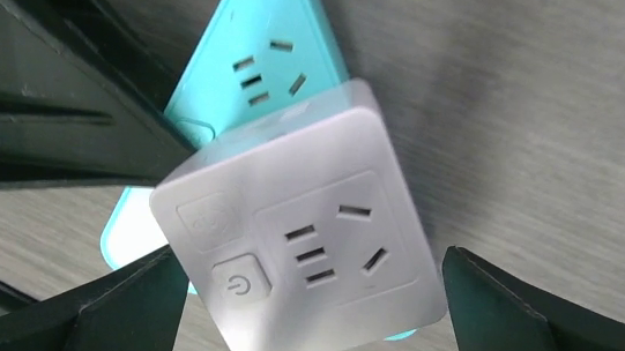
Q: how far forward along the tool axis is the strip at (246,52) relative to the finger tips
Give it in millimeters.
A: 51 mm
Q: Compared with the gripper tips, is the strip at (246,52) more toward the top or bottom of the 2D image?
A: Top
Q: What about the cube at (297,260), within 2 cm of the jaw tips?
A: Nope
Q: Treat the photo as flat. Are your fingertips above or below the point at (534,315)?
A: Above
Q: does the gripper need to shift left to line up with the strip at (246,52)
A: Yep
